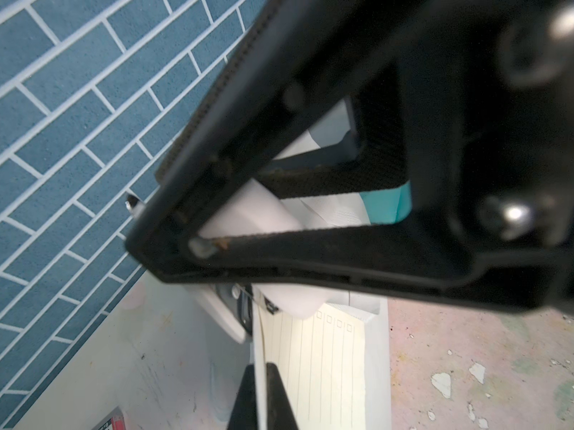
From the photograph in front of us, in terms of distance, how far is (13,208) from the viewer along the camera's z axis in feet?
0.873

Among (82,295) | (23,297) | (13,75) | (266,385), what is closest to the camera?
(266,385)

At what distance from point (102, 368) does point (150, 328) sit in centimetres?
9.4

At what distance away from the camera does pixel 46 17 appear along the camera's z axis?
0.249m

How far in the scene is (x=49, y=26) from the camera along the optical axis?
9.95 inches

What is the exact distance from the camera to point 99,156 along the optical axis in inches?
12.87

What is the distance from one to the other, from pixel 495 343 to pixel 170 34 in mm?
559

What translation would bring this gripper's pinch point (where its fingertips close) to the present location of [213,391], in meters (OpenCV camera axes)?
(-0.086, 0.161, 0.204)

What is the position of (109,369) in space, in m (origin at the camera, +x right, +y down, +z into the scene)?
(-0.284, 0.230, 0.341)

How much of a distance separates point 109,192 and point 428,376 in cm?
47.8

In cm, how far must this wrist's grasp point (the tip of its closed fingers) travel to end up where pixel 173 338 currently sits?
33.1

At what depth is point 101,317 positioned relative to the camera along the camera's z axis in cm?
40.1

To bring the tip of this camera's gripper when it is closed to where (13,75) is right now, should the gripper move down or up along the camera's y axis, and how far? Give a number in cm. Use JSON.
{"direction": "up", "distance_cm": 20.0}

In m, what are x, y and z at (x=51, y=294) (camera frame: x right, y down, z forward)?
(-0.364, 0.113, 0.327)

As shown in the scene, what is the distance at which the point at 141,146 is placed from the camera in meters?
0.374

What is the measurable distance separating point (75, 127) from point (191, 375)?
351mm

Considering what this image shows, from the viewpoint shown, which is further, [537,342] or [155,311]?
[155,311]

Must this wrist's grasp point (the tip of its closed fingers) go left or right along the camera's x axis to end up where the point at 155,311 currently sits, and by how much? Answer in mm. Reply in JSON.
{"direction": "left", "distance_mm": 216}

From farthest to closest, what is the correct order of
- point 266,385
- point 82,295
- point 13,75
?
point 82,295, point 13,75, point 266,385

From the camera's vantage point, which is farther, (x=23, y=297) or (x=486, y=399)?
(x=23, y=297)

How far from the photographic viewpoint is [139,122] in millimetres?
362

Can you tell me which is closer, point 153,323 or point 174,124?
point 153,323

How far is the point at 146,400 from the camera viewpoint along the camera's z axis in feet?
1.005

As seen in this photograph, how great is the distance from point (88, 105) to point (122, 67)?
68 millimetres

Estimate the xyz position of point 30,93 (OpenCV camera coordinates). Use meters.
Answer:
(-0.293, -0.131, 0.253)

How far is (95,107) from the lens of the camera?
307mm

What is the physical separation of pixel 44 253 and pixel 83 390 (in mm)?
213
